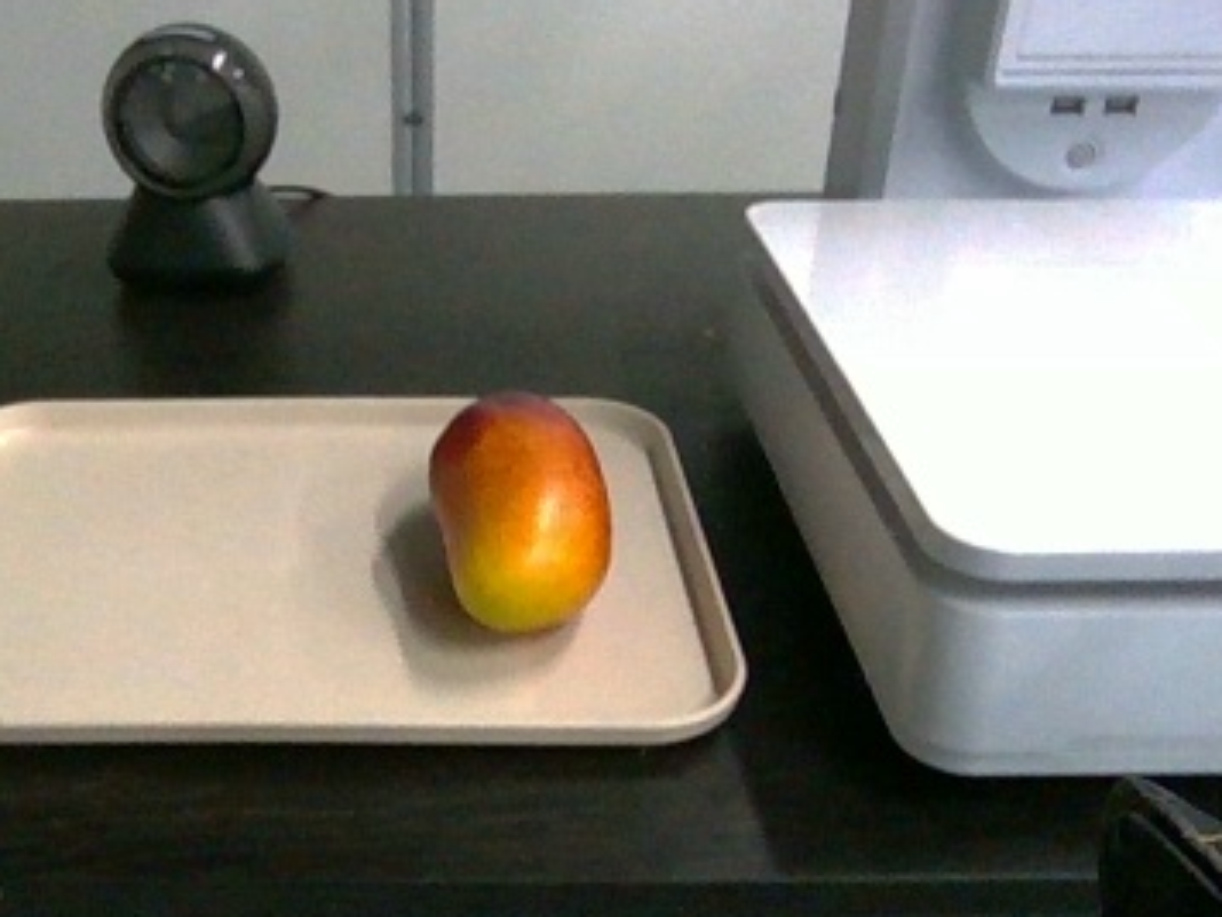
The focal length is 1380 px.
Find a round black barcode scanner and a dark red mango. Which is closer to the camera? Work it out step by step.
Round black barcode scanner: at (193, 156), depth ≈ 72.5 cm
Dark red mango: at (520, 513), depth ≈ 45.1 cm
Compare the depths: 45.1 < 72.5
Answer: dark red mango
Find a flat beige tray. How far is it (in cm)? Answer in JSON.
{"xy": [180, 595], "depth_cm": 49.3}
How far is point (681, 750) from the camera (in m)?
0.42
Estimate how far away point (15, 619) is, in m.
0.48
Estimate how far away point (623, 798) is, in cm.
40.7
